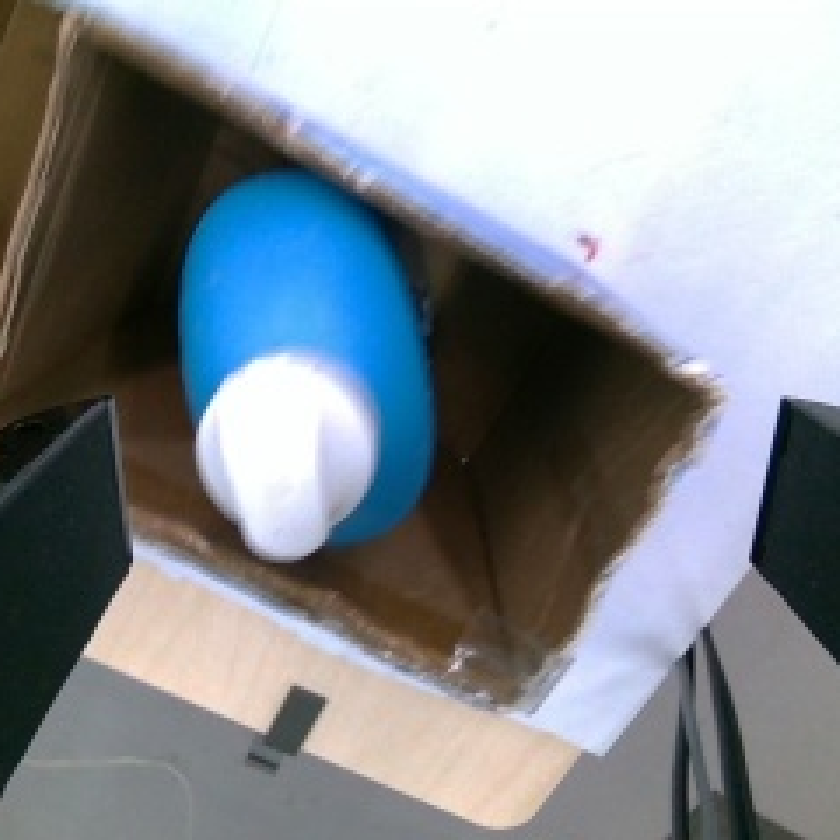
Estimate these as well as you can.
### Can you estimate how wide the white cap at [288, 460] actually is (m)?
Around 0.032 m.

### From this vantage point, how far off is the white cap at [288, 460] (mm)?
Around 130 mm.

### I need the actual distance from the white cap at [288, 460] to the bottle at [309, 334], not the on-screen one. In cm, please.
Around 2.9 cm.

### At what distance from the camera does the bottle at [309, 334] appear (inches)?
Around 5.8 in.

